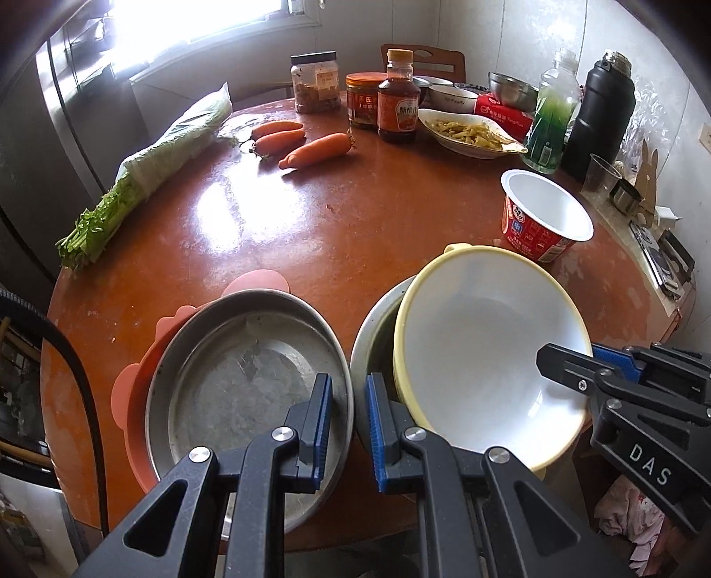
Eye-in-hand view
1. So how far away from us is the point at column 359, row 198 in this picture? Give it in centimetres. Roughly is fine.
27cm
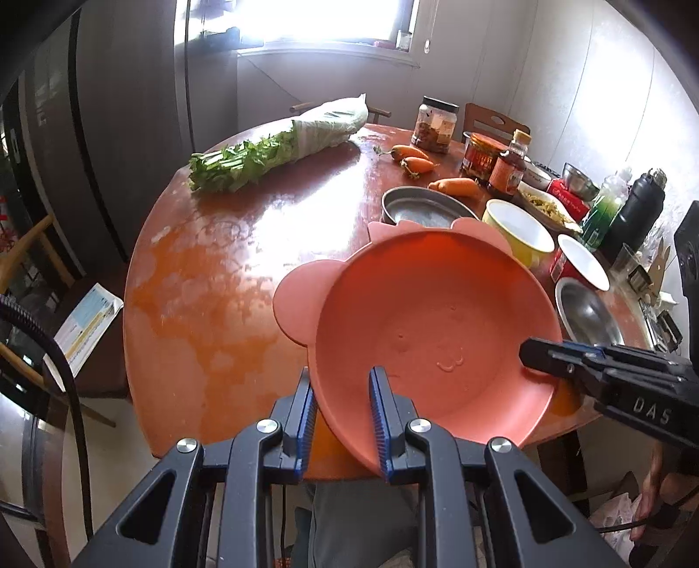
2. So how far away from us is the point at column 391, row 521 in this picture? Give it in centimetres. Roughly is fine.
27cm
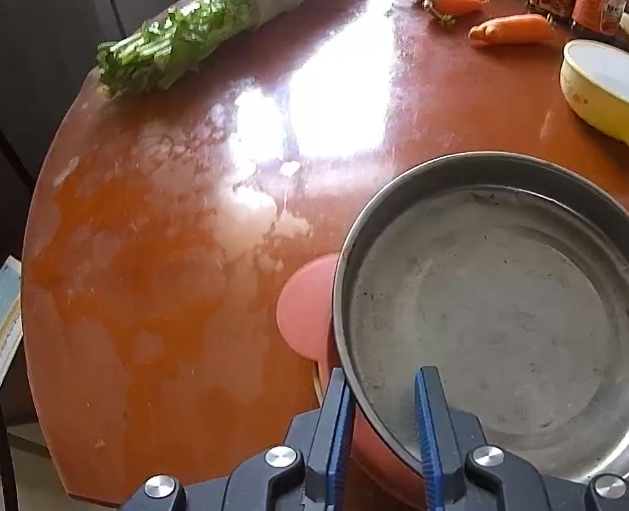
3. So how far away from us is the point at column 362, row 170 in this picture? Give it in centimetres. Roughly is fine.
24cm
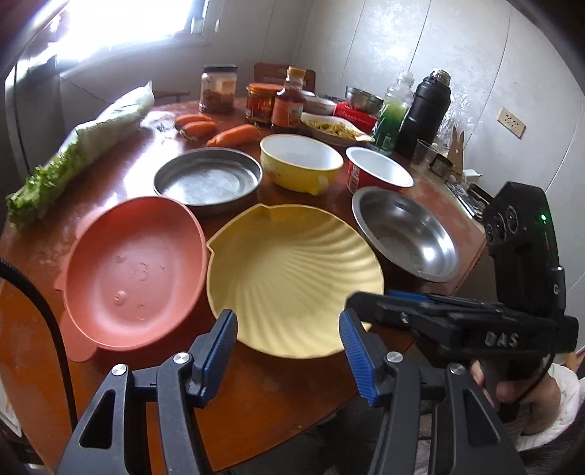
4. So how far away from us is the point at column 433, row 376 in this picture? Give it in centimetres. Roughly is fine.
6cm
